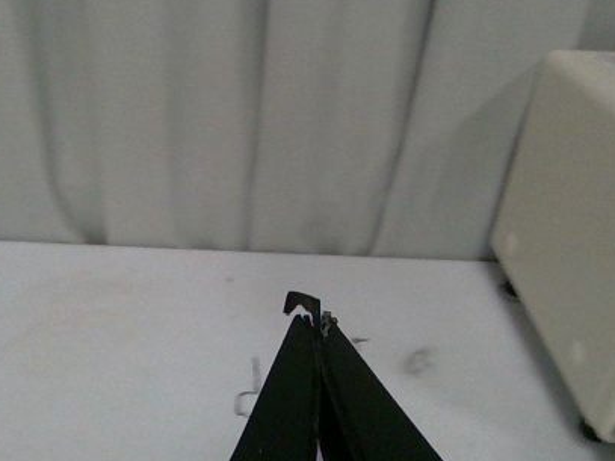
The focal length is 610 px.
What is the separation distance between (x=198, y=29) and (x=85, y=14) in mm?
82

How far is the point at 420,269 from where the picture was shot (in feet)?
1.83

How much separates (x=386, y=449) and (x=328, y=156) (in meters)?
0.42

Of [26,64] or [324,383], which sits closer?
[324,383]

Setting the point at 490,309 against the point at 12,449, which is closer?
the point at 12,449

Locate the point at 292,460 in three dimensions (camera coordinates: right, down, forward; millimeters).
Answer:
(-2, 26, 69)

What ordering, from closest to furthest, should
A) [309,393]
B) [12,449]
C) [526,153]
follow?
[309,393] → [12,449] → [526,153]

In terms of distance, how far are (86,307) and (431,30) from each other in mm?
336

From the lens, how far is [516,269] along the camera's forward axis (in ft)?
1.60

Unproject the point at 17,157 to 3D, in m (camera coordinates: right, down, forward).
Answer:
(-0.238, -0.059, 0.470)

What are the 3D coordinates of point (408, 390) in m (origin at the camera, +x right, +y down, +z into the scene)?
(0.070, 0.112, 0.442)

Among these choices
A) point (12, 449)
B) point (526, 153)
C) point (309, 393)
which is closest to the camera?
point (309, 393)

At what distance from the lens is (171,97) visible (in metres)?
0.45

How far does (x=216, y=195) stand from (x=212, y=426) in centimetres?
19.2

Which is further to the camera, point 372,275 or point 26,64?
point 372,275

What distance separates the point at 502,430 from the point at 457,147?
0.21m

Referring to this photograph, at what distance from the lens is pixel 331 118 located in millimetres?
465

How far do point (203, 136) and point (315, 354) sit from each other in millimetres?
401

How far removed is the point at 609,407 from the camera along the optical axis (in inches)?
14.51

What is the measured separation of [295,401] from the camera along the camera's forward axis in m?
0.08

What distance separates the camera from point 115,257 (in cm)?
52.8

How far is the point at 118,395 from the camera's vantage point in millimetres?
410

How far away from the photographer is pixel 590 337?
38.2cm
